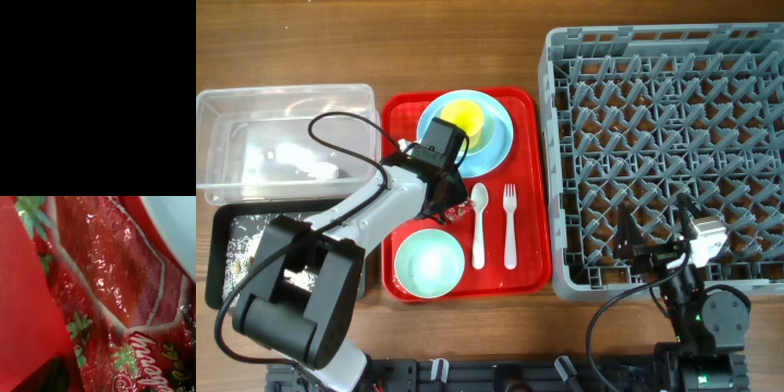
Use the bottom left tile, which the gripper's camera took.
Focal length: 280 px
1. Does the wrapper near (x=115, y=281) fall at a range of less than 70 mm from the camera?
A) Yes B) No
B
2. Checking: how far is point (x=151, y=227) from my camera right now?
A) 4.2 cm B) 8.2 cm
B
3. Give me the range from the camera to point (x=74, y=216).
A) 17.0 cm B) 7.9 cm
B
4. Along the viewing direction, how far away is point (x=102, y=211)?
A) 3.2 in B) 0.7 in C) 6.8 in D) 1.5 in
A
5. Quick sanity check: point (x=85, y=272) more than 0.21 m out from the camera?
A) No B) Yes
A
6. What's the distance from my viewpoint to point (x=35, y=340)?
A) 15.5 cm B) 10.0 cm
B
